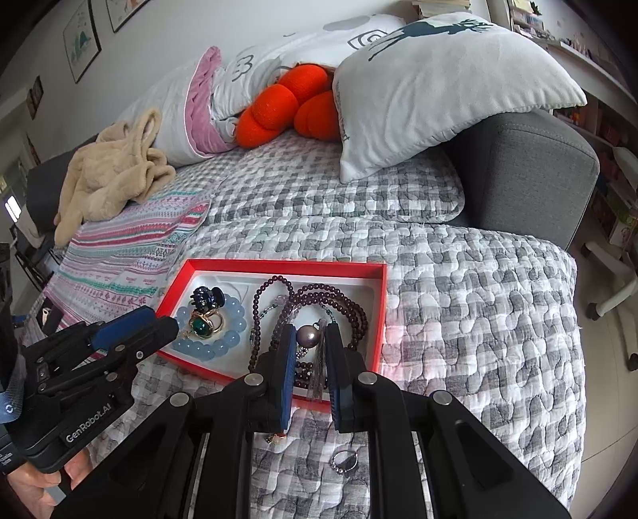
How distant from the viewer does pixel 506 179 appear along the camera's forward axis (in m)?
0.202

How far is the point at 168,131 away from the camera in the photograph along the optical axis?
645mm

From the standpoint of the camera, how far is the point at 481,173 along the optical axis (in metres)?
0.234

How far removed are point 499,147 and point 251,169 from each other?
479mm

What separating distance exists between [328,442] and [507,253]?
0.244m

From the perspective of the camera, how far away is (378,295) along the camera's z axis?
156mm

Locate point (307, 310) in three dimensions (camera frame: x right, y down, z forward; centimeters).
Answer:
(-0.3, 2.8, 17.1)

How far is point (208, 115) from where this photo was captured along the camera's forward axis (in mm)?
657

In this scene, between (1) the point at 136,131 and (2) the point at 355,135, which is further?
(1) the point at 136,131

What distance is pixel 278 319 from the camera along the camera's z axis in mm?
172

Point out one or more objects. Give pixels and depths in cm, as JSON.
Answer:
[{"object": "round grey pearl earring", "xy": [308, 334], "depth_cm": 12.2}]

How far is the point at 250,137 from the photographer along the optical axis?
1.956 ft

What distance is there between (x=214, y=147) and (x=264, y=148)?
0.235 meters

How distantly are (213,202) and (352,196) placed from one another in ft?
0.889

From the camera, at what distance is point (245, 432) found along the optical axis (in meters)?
0.057

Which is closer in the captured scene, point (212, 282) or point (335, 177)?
point (212, 282)

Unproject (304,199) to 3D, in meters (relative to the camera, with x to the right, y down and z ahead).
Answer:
(-0.012, -0.108, 0.365)
